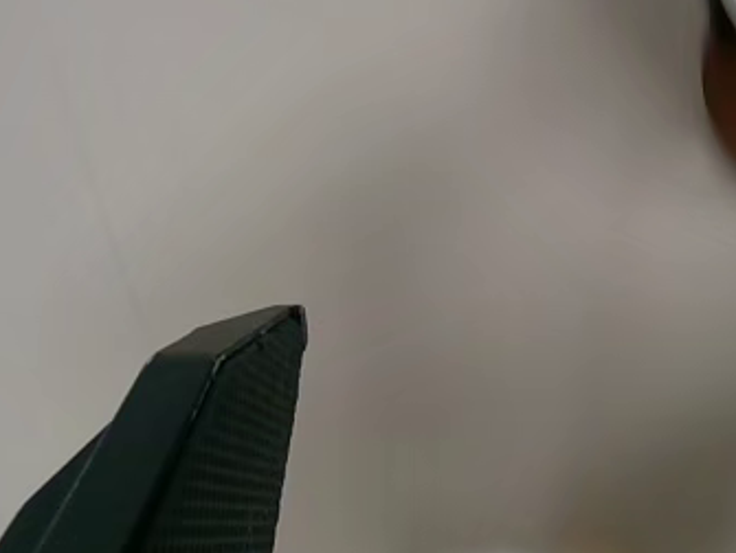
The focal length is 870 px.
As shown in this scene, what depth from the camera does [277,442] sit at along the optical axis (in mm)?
93

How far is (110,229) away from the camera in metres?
0.378

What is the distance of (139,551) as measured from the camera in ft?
0.201

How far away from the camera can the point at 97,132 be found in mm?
389

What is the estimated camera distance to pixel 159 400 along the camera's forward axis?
0.073 metres

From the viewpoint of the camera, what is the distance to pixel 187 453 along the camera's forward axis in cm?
6.8

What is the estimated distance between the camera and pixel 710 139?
261 mm

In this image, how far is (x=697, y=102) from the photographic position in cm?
26.4
